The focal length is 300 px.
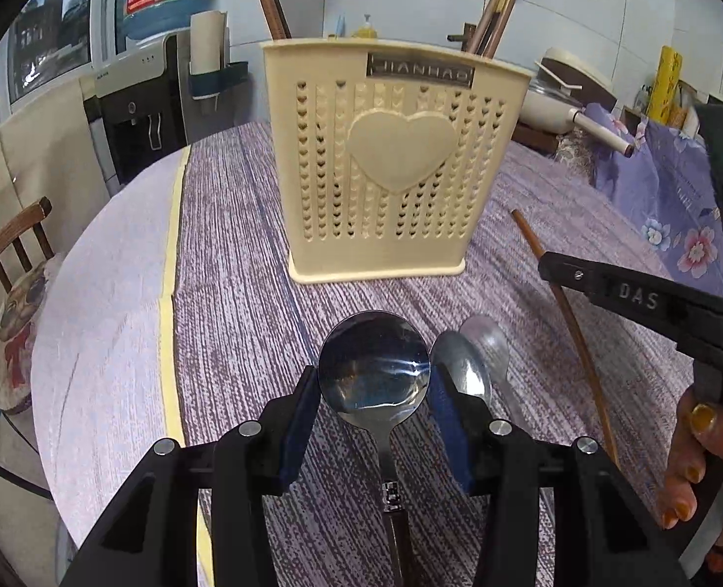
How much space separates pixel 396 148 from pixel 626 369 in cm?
23.0

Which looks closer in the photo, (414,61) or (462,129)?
(414,61)

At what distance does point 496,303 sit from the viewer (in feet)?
0.668

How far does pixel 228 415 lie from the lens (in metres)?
0.141

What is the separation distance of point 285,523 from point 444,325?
14.8 centimetres

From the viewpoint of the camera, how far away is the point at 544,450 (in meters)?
0.065

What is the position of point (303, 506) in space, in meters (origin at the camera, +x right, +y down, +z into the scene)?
(-0.028, 0.099, 0.113)

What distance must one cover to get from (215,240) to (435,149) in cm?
19.2

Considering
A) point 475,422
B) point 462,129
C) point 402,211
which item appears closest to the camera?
point 475,422

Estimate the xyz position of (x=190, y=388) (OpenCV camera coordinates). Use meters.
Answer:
(-0.099, 0.055, 0.148)

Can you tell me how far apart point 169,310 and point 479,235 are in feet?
0.865

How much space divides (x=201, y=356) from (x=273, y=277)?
77 millimetres

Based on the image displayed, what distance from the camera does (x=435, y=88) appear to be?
4.60 inches

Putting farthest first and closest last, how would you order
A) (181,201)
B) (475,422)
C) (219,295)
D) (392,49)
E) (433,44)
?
(433,44) > (181,201) > (219,295) > (392,49) > (475,422)

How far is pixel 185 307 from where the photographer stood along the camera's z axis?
18.7cm

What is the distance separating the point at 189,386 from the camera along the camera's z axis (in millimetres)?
149

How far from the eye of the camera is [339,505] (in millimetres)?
115

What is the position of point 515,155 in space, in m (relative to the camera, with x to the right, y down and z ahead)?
(0.264, -0.241, 0.436)

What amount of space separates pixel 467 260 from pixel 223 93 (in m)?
0.781

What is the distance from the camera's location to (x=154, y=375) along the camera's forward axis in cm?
15.0

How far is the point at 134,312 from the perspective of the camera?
0.180 metres

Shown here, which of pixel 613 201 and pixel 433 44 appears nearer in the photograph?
pixel 613 201

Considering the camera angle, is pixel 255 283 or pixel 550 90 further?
pixel 550 90
